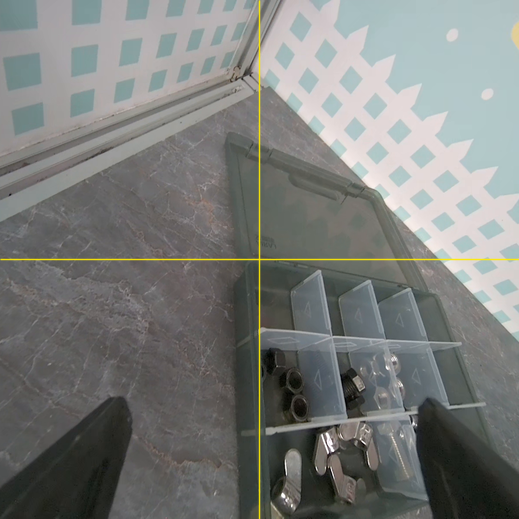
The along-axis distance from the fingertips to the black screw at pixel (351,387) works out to 0.139 m.
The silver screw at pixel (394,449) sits 0.247 m from the gripper's fingertips.
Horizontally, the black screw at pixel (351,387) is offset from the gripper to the right.
